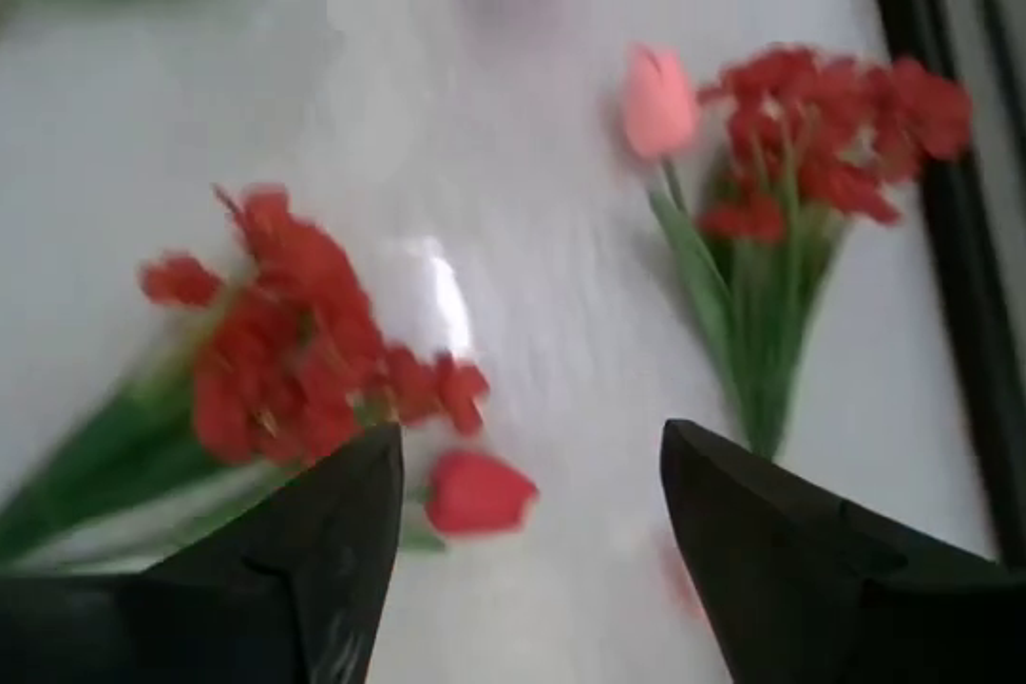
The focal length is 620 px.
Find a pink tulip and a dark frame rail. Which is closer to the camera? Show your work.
Pink tulip: at (658, 99), depth ~ 26.8 cm
Dark frame rail: at (962, 285), depth ~ 32.5 cm
Comparison: 26.8 < 32.5
Closer: pink tulip
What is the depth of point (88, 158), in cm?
24.1
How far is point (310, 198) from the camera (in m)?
0.261
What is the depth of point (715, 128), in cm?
28.9
